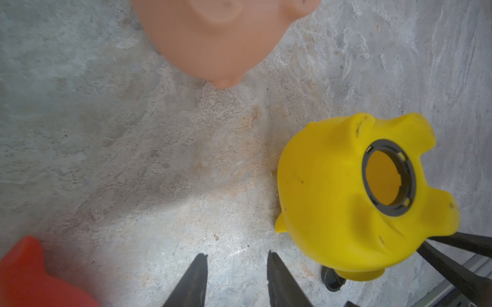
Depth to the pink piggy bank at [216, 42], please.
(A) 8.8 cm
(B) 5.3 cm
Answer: A
